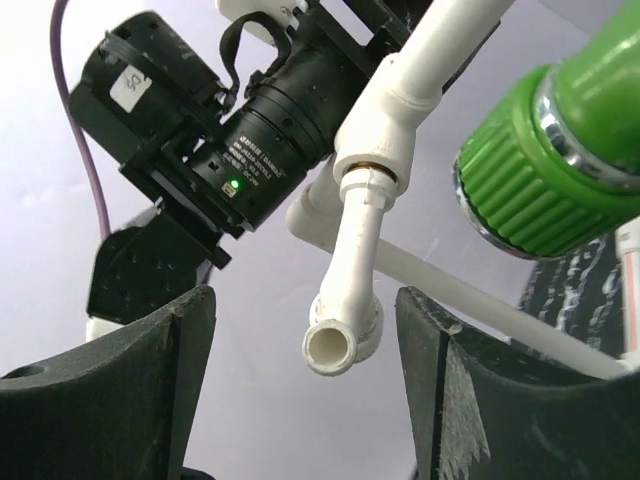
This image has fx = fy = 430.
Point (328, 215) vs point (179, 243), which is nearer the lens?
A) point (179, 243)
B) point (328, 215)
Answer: A)
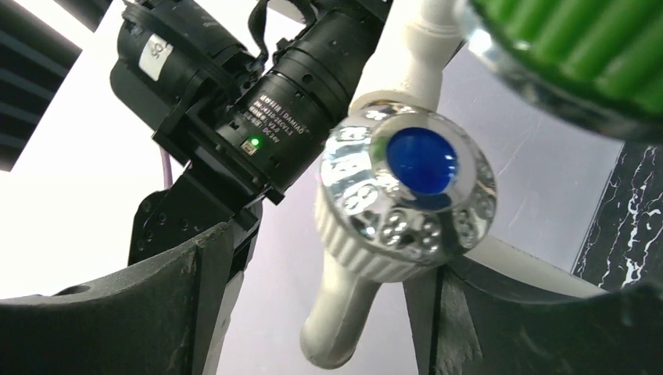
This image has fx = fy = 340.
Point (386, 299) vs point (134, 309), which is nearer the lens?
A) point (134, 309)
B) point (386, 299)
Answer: A)
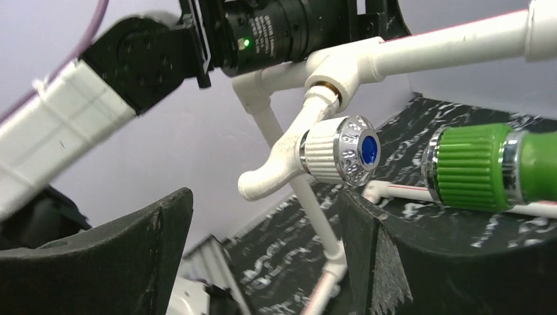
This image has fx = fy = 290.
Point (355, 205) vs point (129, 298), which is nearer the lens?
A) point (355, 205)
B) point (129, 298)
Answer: B)
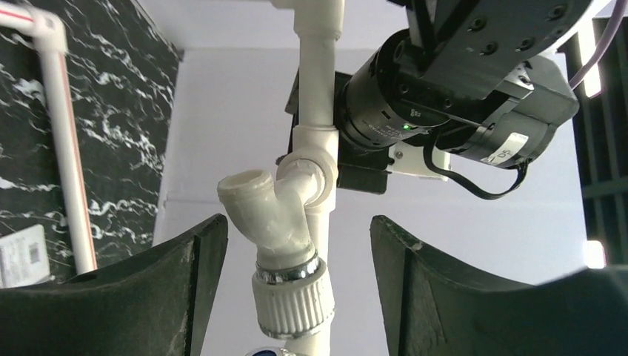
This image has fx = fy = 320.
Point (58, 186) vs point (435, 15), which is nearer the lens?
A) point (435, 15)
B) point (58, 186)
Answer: A)
